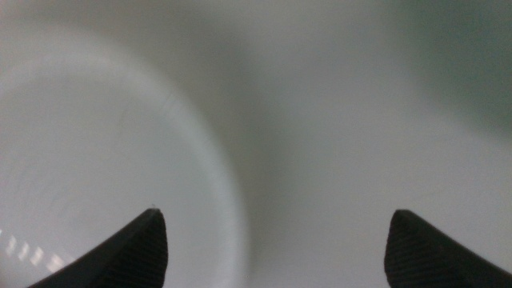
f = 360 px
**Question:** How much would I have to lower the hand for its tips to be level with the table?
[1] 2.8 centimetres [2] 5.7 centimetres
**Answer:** 2

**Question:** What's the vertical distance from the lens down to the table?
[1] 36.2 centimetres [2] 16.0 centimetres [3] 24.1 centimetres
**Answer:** 2

